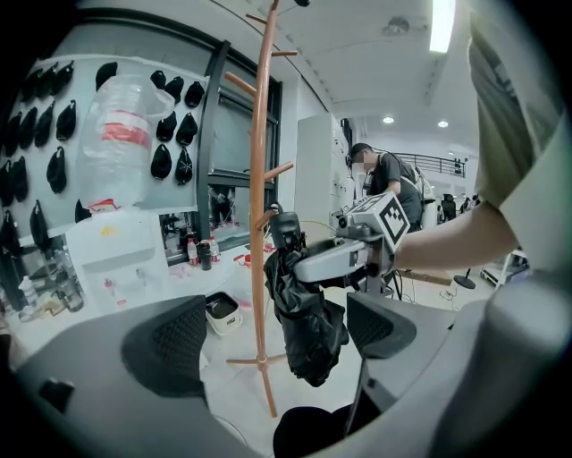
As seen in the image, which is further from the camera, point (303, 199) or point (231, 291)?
point (303, 199)

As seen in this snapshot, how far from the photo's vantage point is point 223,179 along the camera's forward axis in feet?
3.548

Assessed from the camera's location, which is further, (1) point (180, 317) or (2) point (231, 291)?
(2) point (231, 291)

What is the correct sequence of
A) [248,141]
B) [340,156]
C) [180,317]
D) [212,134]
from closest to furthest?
[180,317], [212,134], [248,141], [340,156]

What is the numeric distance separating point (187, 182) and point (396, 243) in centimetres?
119.3

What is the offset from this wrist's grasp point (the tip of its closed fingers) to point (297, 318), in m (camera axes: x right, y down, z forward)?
(0.010, 0.063, 0.042)

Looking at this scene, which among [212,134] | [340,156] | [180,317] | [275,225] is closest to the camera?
[180,317]

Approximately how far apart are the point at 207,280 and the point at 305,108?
7.183 feet

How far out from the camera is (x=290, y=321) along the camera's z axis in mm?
154

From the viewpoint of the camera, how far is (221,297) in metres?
0.871

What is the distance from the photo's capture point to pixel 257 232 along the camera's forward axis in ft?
1.009

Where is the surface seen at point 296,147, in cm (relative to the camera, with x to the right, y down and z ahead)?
(14.8, -93.1, 140.2)

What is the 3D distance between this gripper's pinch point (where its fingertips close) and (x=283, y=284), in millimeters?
43

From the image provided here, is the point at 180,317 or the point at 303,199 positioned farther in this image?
the point at 303,199

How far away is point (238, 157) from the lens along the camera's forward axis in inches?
46.11

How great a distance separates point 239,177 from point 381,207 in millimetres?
1271

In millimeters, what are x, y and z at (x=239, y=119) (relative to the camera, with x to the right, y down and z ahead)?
(-434, -1070, 1073)

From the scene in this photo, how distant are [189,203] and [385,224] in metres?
1.196

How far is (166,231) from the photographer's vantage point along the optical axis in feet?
2.775

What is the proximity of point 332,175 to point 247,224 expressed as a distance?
1073mm

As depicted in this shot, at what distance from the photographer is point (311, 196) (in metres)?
1.406

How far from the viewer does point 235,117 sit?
1038mm

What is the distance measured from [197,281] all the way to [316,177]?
139.1 cm

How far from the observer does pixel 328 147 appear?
1198 mm

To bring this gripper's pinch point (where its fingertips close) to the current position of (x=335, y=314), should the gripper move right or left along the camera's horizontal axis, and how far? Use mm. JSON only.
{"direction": "right", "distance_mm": 71}

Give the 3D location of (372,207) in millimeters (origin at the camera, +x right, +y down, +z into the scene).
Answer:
(126, -30, 170)

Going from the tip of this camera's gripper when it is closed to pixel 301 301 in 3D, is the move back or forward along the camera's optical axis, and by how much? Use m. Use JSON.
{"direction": "forward", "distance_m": 0.028}
